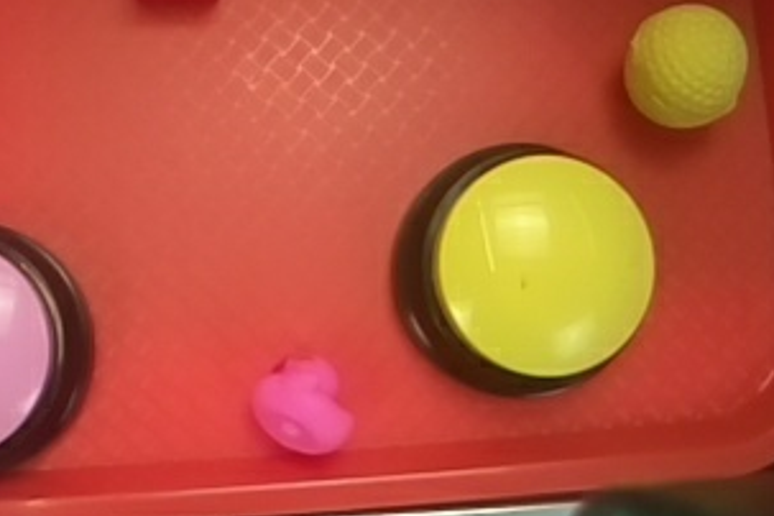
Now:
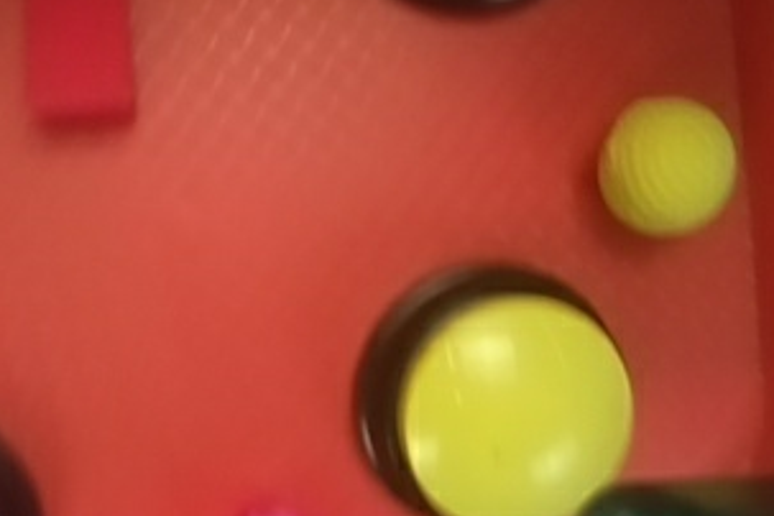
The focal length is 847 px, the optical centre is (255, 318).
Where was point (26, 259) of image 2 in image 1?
[110, 110]
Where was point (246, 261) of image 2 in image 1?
[303, 128]
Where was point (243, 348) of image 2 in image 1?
[295, 204]
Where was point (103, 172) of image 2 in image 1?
[185, 43]
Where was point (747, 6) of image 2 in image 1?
out of view
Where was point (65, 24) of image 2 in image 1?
out of view
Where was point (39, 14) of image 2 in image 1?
out of view
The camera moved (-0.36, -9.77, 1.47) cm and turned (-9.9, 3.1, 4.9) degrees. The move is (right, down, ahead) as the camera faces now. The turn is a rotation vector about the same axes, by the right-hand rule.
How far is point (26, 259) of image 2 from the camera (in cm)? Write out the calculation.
Match in image 1: (110, 110)
Lens distortion: small
Corrected for the turn = (110, 110) rotated by (9.9, -3.1, -4.9) degrees = (27, -41)
Disparity in y = -41 - 259 = -300 px
Pixels from centre = -41 - 318 = -359 px
Depth = (focal length * move down - pixels from centre * move ahead) / disparity = (847 * (-9.77) - (-359) * 1.47) / (-300) = (-8275.19 - (-527.73)) / (-300) = -7747.46 / (-300) = 25.8 cm
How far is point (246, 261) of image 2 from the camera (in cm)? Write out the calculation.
Match in image 1: (303, 128)
Lens distortion: small
Corrected for the turn = (303, 128) rotated by (9.9, -3.1, -4.9) degrees = (235, -35)
Disparity in y = -35 - 261 = -296 px
Pixels from centre = -35 - 318 = -353 px
Depth = (focal length * move down - pixels from centre * move ahead) / disparity = (847 * (-9.77) - (-353) * 1.47) / (-296) = (-8275.19 - (-518.91)) / (-296) = -7756.28 / (-296) = 26.2 cm
